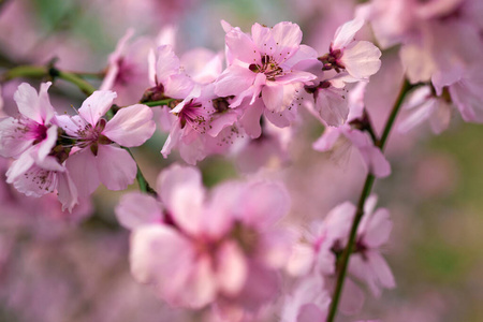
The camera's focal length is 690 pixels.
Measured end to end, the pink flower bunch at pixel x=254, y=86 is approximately 8.8 centimeters.
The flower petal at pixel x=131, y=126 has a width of 1.5 centimeters.
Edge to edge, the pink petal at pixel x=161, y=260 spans 1.9 centimeters.
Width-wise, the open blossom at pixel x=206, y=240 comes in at 4.9 centimeters.
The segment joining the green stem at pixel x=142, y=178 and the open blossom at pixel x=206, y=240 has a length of 5.6 centimeters.
